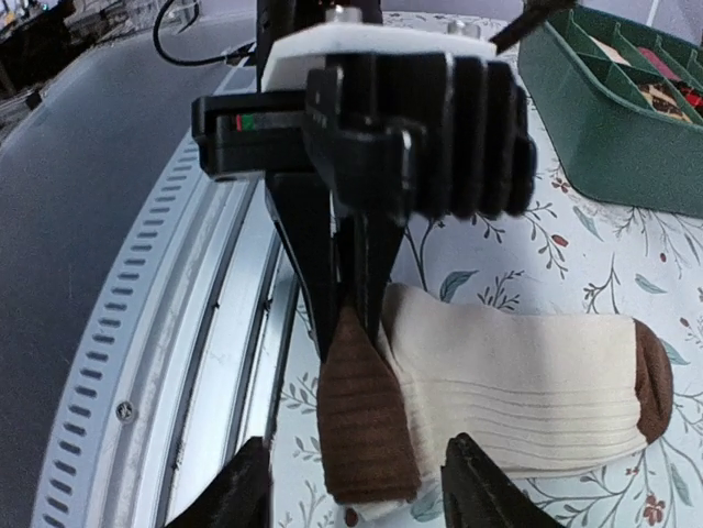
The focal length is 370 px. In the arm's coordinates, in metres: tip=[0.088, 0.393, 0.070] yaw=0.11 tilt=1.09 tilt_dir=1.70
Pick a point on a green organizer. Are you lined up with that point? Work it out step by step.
Green organizer: pixel (628, 154)
Going straight down, the gripper lands at: (361, 463)
Gap right in the image: about 0.171 m
Gap up in the image: about 0.145 m
Image right, in the arm's axes = (cos(yaw), sin(yaw)) = (cos(0.11), sin(0.11)) = (0.994, 0.110)
Image up, in the arm's axes = (-sin(yaw), cos(yaw)) = (-0.110, 0.994)
Move = gap right * image right + gap up * image up = 0.171 * (0.994, 0.110) + 0.145 * (-0.110, 0.994) = (0.154, 0.163) m
Goal = tip + move = (0.088, 0.393) + (0.154, 0.163) = (0.242, 0.556) m
Length of the move = sqrt(0.154^2 + 0.163^2) = 0.224 m
Lined up (within 0.02 m)? 0.224 >= 0.02, so no
